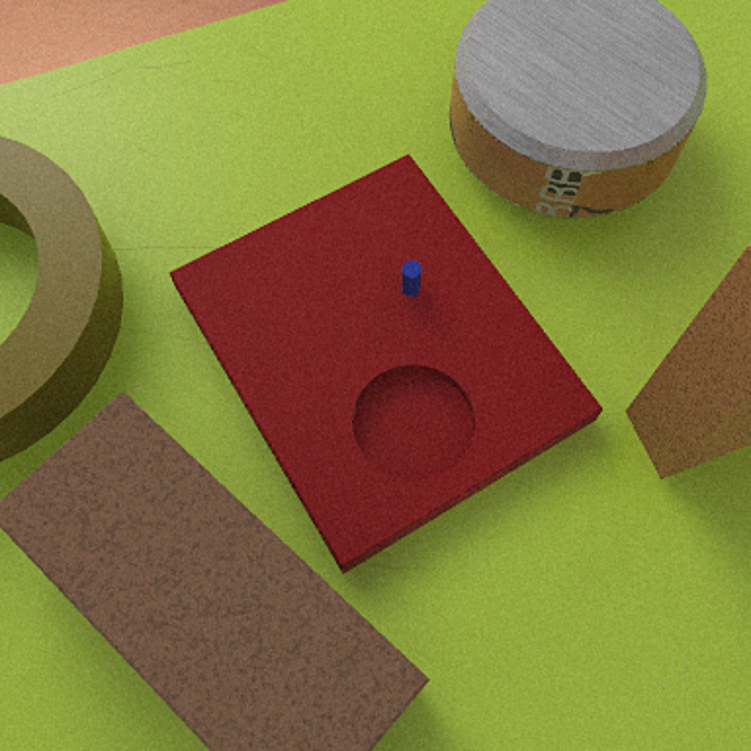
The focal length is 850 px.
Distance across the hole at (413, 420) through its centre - 4 centimeters
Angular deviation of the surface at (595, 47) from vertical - 90 degrees
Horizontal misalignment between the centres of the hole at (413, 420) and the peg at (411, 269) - 5 centimeters
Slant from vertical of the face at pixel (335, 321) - 90 degrees
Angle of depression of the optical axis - 67 degrees
